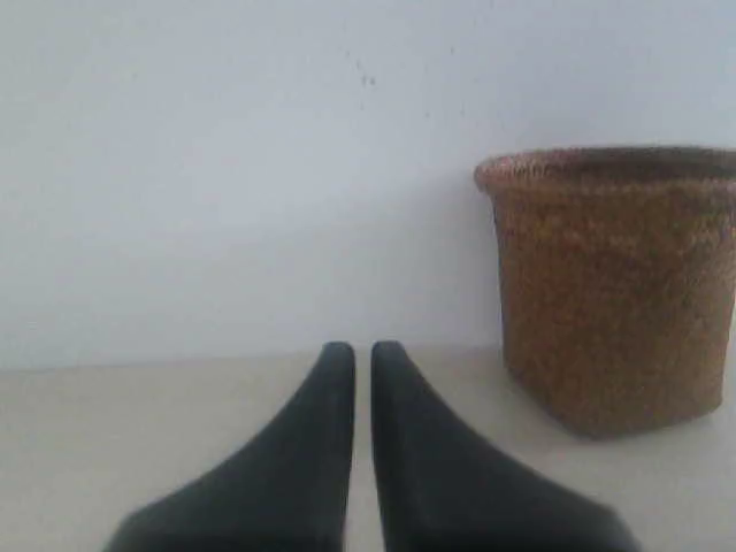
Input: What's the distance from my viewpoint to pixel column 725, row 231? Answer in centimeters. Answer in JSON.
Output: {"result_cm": 45.4}
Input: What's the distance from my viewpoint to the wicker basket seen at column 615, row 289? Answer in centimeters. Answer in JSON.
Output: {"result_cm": 47.3}
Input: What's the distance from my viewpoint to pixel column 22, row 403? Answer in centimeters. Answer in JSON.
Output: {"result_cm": 61.4}
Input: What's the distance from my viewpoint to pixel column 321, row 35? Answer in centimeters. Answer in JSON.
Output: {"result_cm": 60.0}
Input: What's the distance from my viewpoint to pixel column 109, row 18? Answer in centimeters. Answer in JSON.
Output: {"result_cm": 58.7}
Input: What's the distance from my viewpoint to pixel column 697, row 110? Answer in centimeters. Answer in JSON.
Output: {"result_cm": 64.5}
